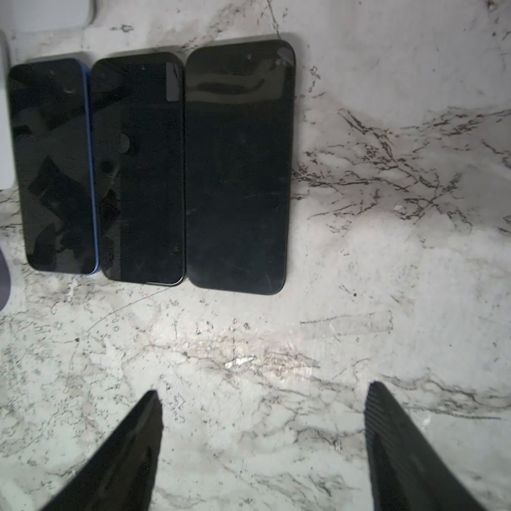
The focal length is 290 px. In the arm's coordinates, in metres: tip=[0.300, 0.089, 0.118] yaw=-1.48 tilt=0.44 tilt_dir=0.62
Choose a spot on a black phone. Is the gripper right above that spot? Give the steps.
Black phone: pixel (137, 84)
Spot straight below the gripper: (278, 308)
Error right in the picture ≈ -0.096 m
Error up in the picture ≈ 0.143 m
Picture right, in the arm's axes = (cos(yaw), sin(yaw)) = (cos(-1.48), sin(-1.48)) = (0.091, -0.996)
Picture up, in the arm's axes = (-sin(yaw), cos(yaw)) = (0.996, 0.091)
Move = error right * picture right + error up * picture up = -0.096 * (0.091, -0.996) + 0.143 * (0.996, 0.091) = (0.134, 0.109) m
New position = tip + move = (0.300, 0.089) + (0.134, 0.109) = (0.434, 0.198) m
Length of the move = sqrt(0.134^2 + 0.109^2) = 0.173 m
Lined up (within 0.02 m)? 0.173 >= 0.02, so no
